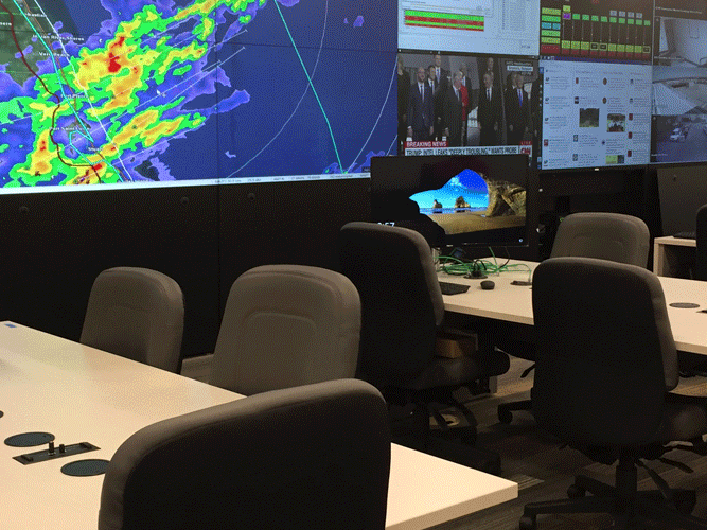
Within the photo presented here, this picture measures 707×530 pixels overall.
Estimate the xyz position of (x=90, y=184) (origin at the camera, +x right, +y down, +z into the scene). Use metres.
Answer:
(-1.34, -0.41, 4.98)

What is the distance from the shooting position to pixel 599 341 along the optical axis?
10.1 ft

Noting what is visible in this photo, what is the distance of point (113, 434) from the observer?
212cm

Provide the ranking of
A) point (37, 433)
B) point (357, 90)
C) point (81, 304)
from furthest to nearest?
point (357, 90) > point (81, 304) > point (37, 433)

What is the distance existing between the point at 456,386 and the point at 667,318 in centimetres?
118

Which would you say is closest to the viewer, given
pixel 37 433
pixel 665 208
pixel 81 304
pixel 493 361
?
pixel 37 433

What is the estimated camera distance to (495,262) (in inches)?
195

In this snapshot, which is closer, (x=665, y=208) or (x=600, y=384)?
(x=600, y=384)

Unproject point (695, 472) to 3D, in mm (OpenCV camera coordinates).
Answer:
(1400, 847, 4078)

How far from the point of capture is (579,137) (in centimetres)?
736

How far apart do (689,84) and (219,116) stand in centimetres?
450

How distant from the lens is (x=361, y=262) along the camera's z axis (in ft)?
12.9

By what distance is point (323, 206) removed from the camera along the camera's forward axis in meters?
5.98

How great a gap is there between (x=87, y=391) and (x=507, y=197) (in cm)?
267

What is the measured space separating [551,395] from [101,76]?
9.65 ft

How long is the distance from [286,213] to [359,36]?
120 cm

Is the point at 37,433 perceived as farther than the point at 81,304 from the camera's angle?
No

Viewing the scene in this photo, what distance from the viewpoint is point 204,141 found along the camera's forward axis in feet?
17.6

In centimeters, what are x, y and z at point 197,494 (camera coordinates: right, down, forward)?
(-19, 28, 120)

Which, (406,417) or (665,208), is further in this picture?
(665,208)

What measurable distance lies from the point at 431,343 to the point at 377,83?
9.10 feet

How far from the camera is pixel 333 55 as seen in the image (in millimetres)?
5898

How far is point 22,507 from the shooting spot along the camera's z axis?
5.59 ft
